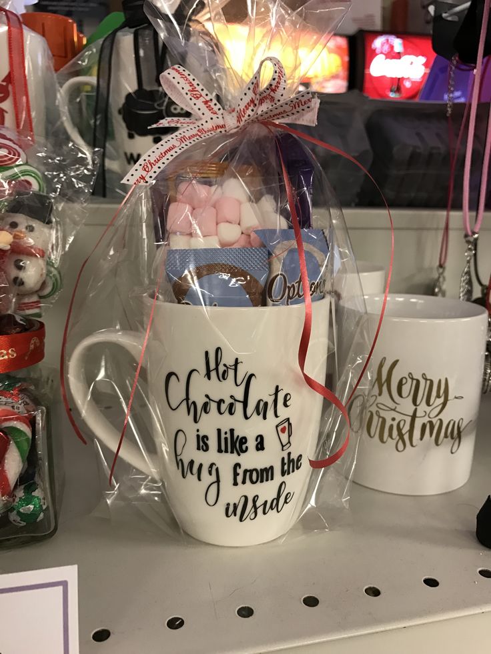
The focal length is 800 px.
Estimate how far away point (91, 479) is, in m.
0.413
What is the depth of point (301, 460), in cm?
35.5
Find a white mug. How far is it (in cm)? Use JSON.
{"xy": [224, 414], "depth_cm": 33.5}
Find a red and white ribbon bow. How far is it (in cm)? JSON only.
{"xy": [220, 115], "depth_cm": 36.8}
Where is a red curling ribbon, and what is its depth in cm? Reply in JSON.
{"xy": [309, 302], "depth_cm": 33.1}
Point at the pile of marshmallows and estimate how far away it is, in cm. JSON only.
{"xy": [219, 216], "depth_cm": 35.1}
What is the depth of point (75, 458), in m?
0.435
